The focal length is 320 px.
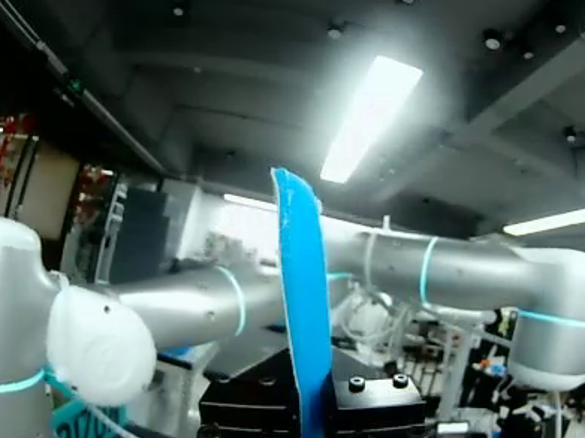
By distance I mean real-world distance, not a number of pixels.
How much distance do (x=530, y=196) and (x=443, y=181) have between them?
3.672 ft

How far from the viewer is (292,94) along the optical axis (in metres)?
2.86

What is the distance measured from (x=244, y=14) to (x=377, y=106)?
49.66 inches

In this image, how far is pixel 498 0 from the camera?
1.24 meters

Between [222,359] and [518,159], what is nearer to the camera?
[222,359]

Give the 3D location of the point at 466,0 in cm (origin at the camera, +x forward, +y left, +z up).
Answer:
(136.5, -102.1, 135.8)

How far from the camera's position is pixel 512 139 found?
222.4cm

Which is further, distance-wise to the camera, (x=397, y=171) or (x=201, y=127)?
(x=201, y=127)

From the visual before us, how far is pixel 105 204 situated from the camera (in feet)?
12.06

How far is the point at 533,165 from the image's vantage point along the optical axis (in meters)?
2.29

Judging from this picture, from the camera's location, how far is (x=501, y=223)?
3827 mm

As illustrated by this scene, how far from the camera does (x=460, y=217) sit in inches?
163.72

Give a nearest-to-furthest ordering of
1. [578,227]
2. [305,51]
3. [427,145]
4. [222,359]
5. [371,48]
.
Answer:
1. [222,359]
2. [371,48]
3. [305,51]
4. [427,145]
5. [578,227]

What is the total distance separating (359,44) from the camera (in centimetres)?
208.1

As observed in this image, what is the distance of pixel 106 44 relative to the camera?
235.5cm

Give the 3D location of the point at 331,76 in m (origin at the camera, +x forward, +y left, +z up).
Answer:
(2.504, -0.318, 1.220)

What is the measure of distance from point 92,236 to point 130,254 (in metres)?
2.46

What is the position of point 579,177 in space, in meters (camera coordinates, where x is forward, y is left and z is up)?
(2.157, -2.840, 0.478)

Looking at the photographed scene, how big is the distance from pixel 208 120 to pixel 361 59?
6.981ft

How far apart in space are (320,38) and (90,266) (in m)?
3.74

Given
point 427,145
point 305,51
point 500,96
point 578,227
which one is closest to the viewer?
point 500,96

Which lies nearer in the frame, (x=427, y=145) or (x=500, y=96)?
(x=500, y=96)

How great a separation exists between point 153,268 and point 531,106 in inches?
121.47
